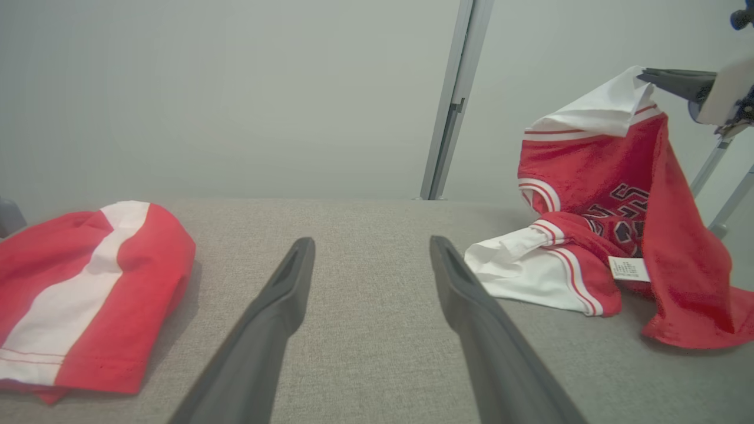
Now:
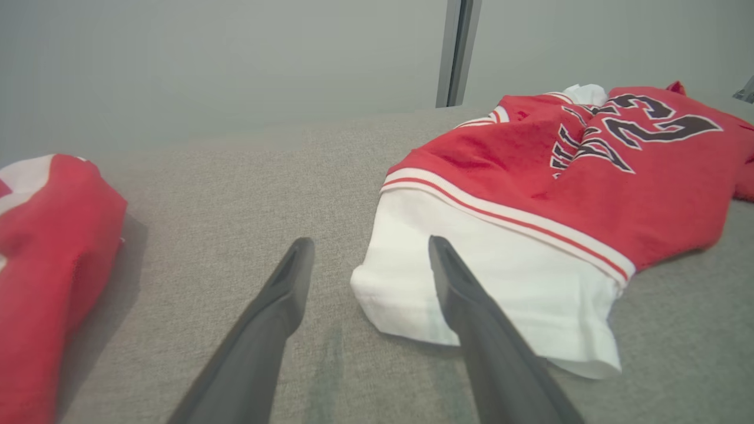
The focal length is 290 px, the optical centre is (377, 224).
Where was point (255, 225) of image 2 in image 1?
hidden
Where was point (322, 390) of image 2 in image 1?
[326, 383]
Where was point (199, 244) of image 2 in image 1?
[242, 281]
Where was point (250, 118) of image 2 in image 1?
[265, 182]
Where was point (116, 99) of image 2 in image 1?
[155, 151]
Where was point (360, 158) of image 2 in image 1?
[359, 233]
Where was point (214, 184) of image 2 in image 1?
[250, 238]
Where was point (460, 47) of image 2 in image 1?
[443, 152]
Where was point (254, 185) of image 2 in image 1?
[281, 243]
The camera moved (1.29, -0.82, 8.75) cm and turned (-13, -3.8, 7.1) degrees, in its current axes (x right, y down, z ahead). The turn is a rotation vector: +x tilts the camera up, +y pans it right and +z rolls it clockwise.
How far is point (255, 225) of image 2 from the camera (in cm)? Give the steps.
In image 1: hidden, so can't triangulate
Depth by eye ≈ 19.0 cm
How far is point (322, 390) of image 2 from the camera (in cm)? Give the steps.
In image 1: (326, 383)
Lens distortion: small
Without the rotation = (326, 383) rotated by (13, 3.8, -7.1) degrees = (364, 308)
Shift in y = 308 - 390 = -82 px
Pixels from centre = 308 - 224 = 84 px
Depth = (focal length * move down - pixels from centre * move ahead) / shift = (290 * (-0.82) - 84 * 8.75) / (-82) = (-237.8 - 735) / (-82) = -972.8 / (-82) = 11.9 cm
